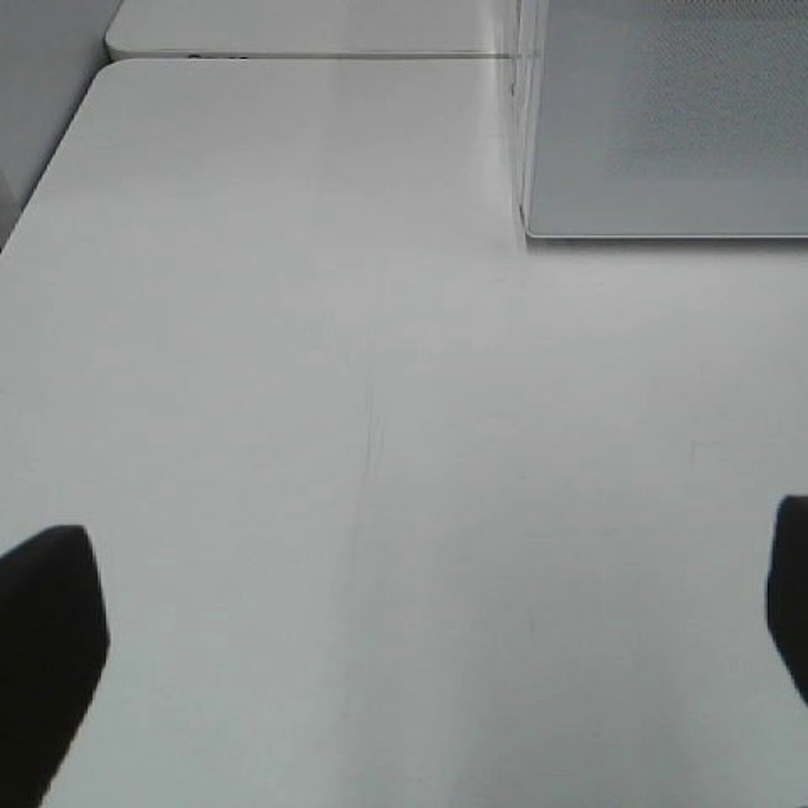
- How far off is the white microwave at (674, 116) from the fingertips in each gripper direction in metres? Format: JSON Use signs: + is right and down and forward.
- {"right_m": 0.138, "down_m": -0.037, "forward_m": 0.392}
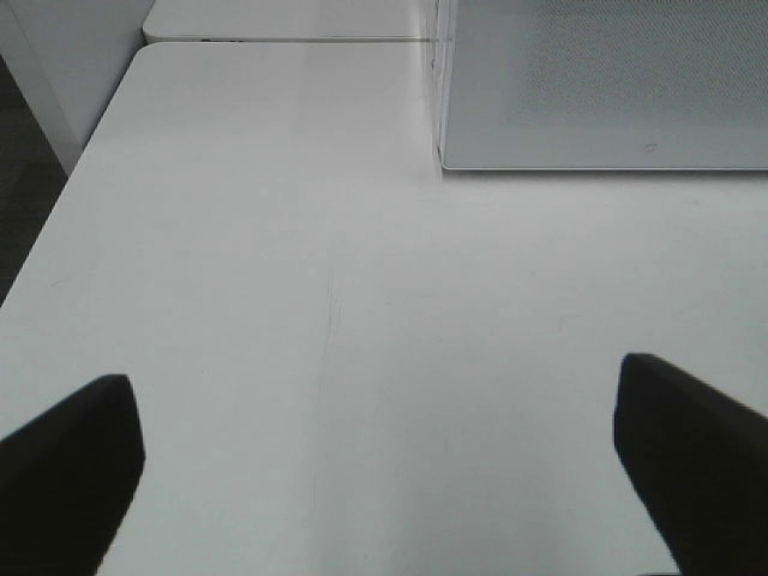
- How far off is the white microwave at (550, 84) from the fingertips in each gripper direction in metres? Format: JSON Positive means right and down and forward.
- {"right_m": 0.140, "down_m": -0.036, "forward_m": 0.392}
